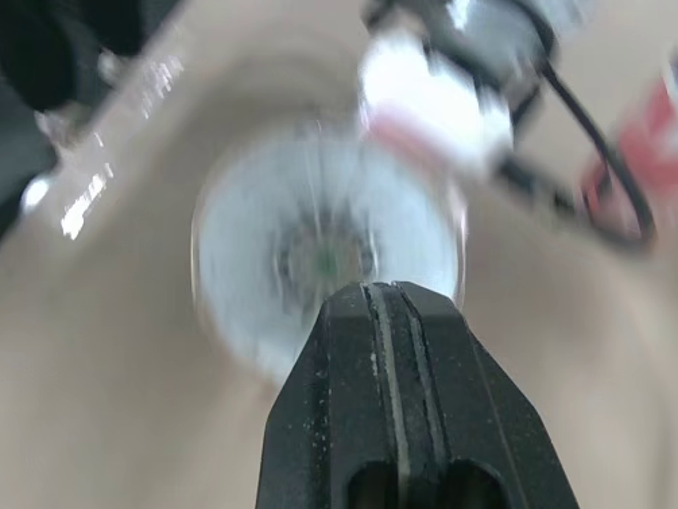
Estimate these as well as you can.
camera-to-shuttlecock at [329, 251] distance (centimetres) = 18.9
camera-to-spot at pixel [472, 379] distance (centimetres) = 6.5
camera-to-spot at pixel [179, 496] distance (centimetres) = 21.7
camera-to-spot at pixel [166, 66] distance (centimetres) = 34.1
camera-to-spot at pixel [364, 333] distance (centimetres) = 7.0
